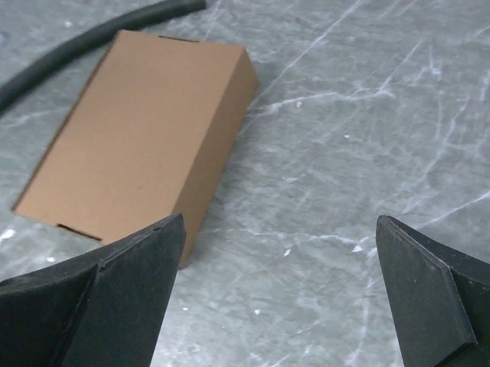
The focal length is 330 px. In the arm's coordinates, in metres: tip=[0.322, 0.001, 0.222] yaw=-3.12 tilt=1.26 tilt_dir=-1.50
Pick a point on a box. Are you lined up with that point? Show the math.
Box: pixel (128, 171)
Spot straight below the gripper: (321, 277)
Offset right in the picture ≈ -0.198 m
Offset up in the picture ≈ 0.105 m
Picture right, in the arm's axes = (cos(yaw), sin(yaw)) = (cos(-3.12), sin(-3.12)) = (-1.000, -0.022)
Picture up, in the arm's axes = (-sin(yaw), cos(yaw)) = (0.022, -1.000)
Move = offset right × picture right + offset up × picture up = -0.198 × (-1.000, -0.022) + 0.105 × (0.022, -1.000) = (0.200, -0.101) m
New position = tip + move = (0.322, 0.001) + (0.200, -0.101) = (0.522, -0.100) m
Length of the move = √(0.200² + (-0.101)²) = 0.224 m
Lined up (within 0.02 m)? 0.224 ≥ 0.02, so no
